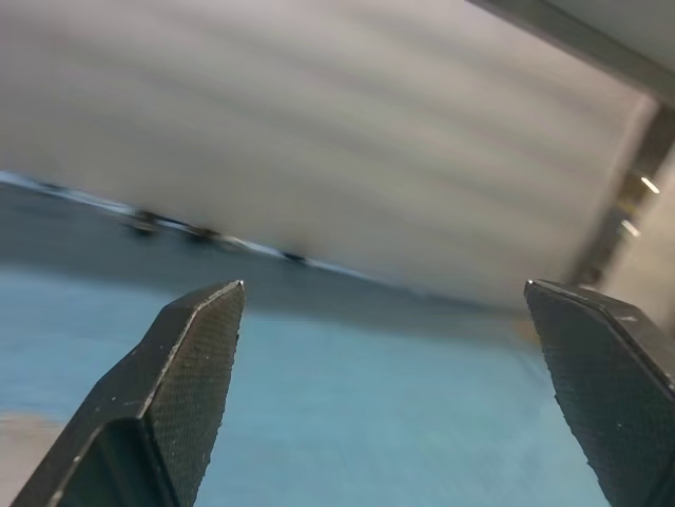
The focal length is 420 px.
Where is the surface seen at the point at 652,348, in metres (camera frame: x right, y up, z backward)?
(0.051, -0.015, -0.067)

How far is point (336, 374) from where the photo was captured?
36.5cm

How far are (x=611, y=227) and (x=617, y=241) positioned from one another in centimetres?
2.9

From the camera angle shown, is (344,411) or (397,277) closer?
(344,411)

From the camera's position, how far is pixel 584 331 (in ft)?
0.261

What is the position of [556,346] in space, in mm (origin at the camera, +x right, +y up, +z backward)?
(48, -20, -91)

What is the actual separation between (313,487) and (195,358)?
7.49 inches

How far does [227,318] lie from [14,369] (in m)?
0.234

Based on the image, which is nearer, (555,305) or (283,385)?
(555,305)

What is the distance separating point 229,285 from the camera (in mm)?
97

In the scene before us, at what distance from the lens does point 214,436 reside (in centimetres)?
8.5

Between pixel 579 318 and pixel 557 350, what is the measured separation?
0.012 metres

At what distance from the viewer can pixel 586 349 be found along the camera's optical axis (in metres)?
0.079

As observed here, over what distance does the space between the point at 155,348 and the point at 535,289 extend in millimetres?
85

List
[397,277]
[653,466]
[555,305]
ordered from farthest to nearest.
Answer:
[397,277] → [555,305] → [653,466]

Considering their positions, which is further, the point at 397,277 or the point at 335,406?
the point at 397,277

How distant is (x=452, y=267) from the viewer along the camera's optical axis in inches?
30.43

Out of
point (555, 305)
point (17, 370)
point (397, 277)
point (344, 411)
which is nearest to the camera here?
point (555, 305)

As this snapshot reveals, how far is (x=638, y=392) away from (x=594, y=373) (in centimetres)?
1.1

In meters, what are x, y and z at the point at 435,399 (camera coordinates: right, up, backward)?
(0.087, -0.129, -0.374)

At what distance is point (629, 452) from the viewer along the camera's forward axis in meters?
0.067

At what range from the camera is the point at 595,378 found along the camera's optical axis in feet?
0.249

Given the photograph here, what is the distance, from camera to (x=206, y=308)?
82 millimetres
